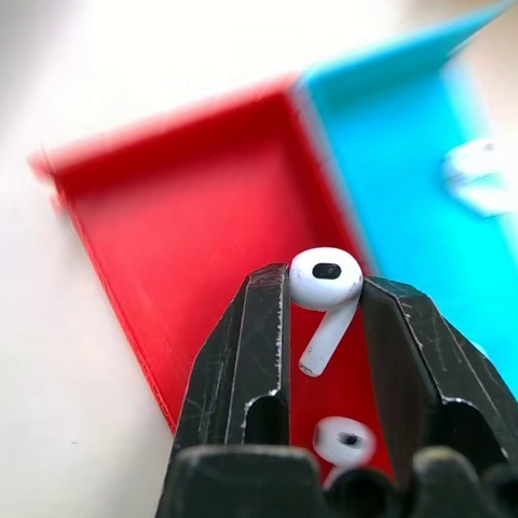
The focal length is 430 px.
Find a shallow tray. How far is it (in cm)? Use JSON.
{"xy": [189, 271], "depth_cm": 13.9}
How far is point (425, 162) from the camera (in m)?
0.16
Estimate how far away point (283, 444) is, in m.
0.06
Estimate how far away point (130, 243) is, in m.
0.14
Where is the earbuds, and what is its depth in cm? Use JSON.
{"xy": [322, 290], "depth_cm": 9.6}
